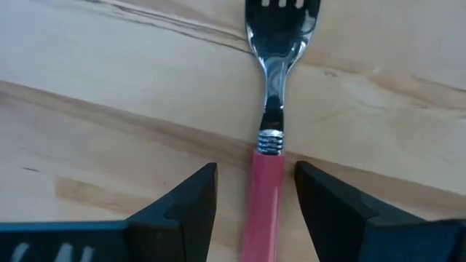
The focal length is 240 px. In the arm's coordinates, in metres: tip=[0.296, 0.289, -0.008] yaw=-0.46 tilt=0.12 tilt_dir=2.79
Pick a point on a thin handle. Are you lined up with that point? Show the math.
Thin handle: at (261, 229)
Going straight down, the gripper lands at: (260, 171)
Error right in the image ~ 0.002 m
Error up in the image ~ -0.028 m
Image right, in the arm's axes = (cos(yaw), sin(yaw)) = (cos(-0.46), sin(-0.46)) = (0.896, -0.444)
Image up, in the arm's axes = (-sin(yaw), cos(yaw)) = (0.444, 0.896)
Move = error right * image right + error up * image up = 0.002 * (0.896, -0.444) + (-0.028) * (0.444, 0.896) = (-0.011, -0.026) m
Goal = tip + move = (0.296, 0.289) + (-0.011, -0.026) = (0.285, 0.263) m
Distance to move = sqrt((-0.011)**2 + (-0.026)**2) = 0.028 m
Lined up (within 0.02 m)? 0.028 >= 0.02, so no
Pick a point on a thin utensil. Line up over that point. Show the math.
Thin utensil: at (280, 20)
Going straight down, the gripper lands at: (260, 171)
Error right in the image ~ 0.005 m
Error up in the image ~ 0.063 m
Image right, in the arm's axes = (cos(yaw), sin(yaw)) = (cos(-0.46), sin(-0.46)) = (0.896, -0.444)
Image up, in the arm's axes = (-sin(yaw), cos(yaw)) = (0.444, 0.896)
Move = error right * image right + error up * image up = 0.005 * (0.896, -0.444) + 0.063 * (0.444, 0.896) = (0.032, 0.054) m
Goal = tip + move = (0.296, 0.289) + (0.032, 0.054) = (0.328, 0.343) m
Distance to move = sqrt(0.032**2 + 0.054**2) = 0.063 m
Lined up already (within 0.02 m)? 0.063 >= 0.02, so no
